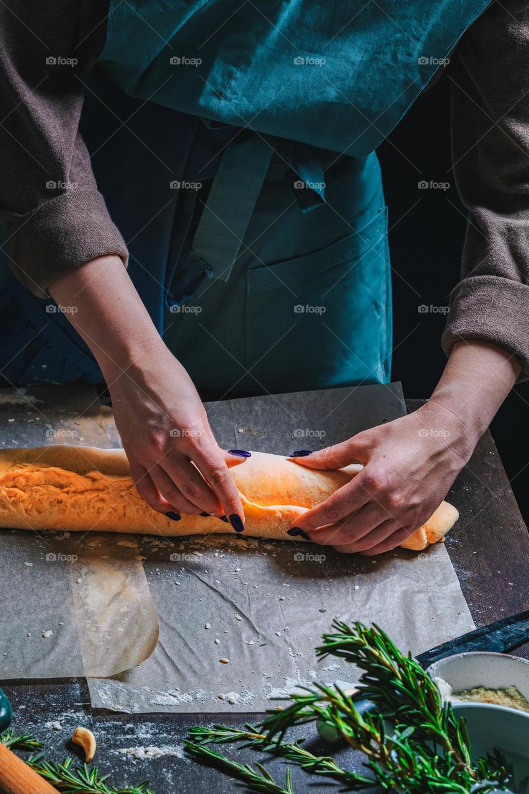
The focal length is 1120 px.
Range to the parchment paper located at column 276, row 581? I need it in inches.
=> Looks like 36.9 in.
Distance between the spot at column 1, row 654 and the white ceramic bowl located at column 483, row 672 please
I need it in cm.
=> approx 35.6 cm
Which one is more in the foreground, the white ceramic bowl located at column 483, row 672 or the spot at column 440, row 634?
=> Looks like the white ceramic bowl located at column 483, row 672.
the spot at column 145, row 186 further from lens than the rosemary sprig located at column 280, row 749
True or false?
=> true
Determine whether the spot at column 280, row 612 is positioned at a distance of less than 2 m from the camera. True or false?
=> true
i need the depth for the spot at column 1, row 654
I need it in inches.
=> It's 33.2 in away.
